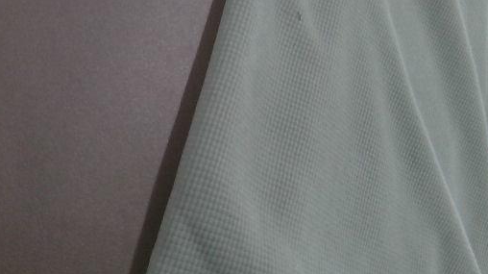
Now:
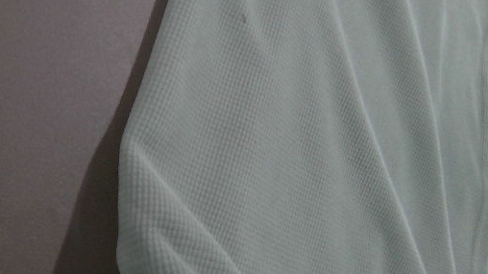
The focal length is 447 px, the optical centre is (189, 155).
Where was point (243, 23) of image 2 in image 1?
[299, 19]
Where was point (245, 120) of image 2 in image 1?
[304, 118]
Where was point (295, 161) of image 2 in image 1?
[352, 159]
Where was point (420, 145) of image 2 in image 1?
[470, 141]
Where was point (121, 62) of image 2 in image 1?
[185, 61]
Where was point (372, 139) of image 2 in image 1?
[425, 136]
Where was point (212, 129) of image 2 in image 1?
[273, 127]
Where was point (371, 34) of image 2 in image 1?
[420, 28]
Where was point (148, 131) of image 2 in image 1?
[214, 130]
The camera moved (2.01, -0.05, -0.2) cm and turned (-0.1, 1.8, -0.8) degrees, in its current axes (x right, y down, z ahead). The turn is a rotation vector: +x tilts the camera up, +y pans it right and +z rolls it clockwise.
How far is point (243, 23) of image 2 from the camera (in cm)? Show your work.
Same point in image 1: (299, 19)
Lens distortion: small
With the camera's turn undone = (299, 19) rotated by (0.1, -1.8, 0.8) degrees = (286, 21)
Shift in x = 286 - 243 = 43 px
Pixels from centre = 286 - 189 = 97 px
Depth = (focal length * move right - pixels from centre * move ahead) / shift = (447 * 2.01 - 97 * (-0.2)) / 43 = (898.47 - (-19.4)) / 43 = 917.87 / 43 = 21.3 cm
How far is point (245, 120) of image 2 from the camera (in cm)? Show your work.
Same point in image 1: (304, 118)
Lens distortion: small
With the camera's turn undone = (304, 118) rotated by (0.1, -1.8, 0.8) degrees = (290, 119)
Shift in x = 290 - 245 = 45 px
Pixels from centre = 290 - 189 = 101 px
Depth = (focal length * move right - pixels from centre * move ahead) / shift = (447 * 2.01 - 101 * (-0.2)) / 45 = (898.47 - (-20.2)) / 45 = 918.67 / 45 = 20.4 cm
